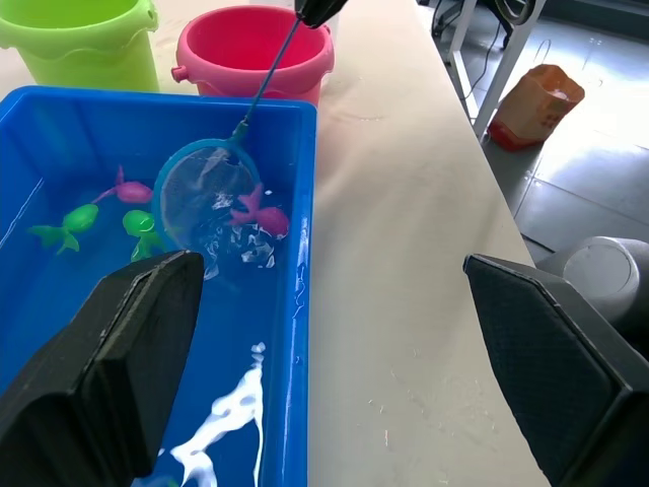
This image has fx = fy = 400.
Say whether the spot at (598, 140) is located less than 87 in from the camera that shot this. yes
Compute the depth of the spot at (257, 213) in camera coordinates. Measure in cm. about 23.9 cm
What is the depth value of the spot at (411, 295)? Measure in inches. about 9.4 in
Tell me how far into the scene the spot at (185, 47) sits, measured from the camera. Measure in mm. about 260 mm
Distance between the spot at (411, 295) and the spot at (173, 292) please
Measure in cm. about 18.1 cm
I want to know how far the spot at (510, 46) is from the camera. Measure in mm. about 1169 mm
